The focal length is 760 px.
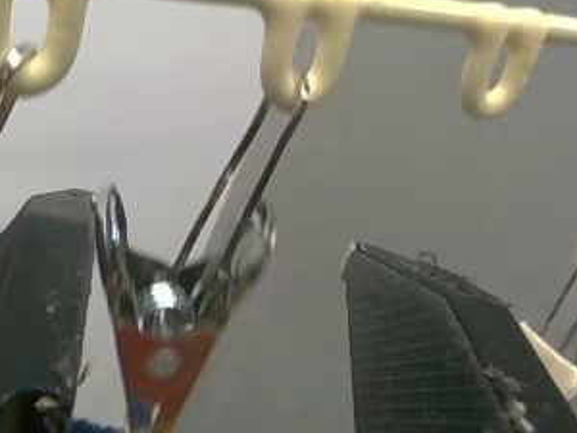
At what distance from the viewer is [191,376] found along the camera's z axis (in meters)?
0.125

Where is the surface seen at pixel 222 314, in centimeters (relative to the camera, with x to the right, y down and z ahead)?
(-1.1, 1.6, 12.4)

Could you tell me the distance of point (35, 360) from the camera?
2.53 inches

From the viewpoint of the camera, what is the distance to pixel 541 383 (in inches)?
2.95

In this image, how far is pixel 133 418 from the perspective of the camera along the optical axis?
122 mm

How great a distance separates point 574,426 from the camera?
7.1cm

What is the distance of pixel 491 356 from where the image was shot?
0.077 meters

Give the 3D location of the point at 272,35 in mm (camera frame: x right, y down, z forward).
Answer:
(-2, -23, 99)

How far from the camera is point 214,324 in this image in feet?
0.401

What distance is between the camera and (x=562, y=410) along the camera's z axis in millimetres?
73

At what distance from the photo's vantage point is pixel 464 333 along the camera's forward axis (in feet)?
0.261
